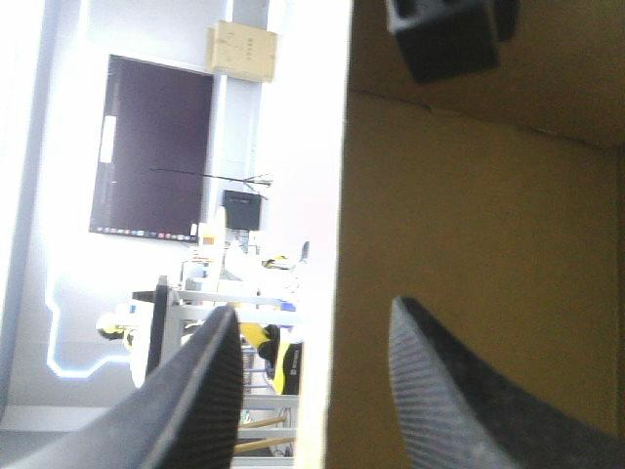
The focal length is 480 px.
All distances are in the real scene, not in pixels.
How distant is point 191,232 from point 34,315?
1.75 meters

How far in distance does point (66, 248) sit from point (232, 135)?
81.15 inches

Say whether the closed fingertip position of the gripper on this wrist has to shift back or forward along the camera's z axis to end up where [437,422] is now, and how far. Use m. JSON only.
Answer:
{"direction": "back", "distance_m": 0.037}

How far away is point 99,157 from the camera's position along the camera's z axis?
16.409 ft

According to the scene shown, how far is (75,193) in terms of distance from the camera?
5.01m

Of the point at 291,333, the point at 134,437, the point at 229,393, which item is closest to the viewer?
the point at 134,437

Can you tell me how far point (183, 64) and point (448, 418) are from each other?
218.74 inches

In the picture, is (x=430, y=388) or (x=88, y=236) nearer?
(x=430, y=388)

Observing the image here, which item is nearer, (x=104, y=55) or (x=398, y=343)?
(x=398, y=343)

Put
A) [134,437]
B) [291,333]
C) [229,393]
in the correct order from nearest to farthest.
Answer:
[134,437] < [229,393] < [291,333]

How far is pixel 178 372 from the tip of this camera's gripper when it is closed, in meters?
0.04

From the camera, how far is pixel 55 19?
5.03m

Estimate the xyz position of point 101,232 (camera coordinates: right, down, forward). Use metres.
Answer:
(-2.133, 0.222, 4.997)

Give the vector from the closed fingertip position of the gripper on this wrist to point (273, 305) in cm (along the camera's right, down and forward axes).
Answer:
(-17.2, 43.6, 225.5)

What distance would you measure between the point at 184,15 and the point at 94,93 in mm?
1269

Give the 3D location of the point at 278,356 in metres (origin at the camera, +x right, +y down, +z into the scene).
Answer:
(-0.183, 0.898, 2.979)

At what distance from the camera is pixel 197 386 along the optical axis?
82mm

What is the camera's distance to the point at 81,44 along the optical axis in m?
5.07

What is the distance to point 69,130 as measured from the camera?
5.02m

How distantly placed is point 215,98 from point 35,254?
2433 mm

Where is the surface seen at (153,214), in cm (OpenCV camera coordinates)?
(-161.7, 4.2, 506.0)

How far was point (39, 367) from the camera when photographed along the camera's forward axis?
16.094 ft

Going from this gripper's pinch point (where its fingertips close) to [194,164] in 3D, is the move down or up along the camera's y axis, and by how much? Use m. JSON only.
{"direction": "up", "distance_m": 0.521}

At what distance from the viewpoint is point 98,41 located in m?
5.09

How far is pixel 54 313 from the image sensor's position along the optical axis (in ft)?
16.23

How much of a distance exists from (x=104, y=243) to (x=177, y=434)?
17.686 feet
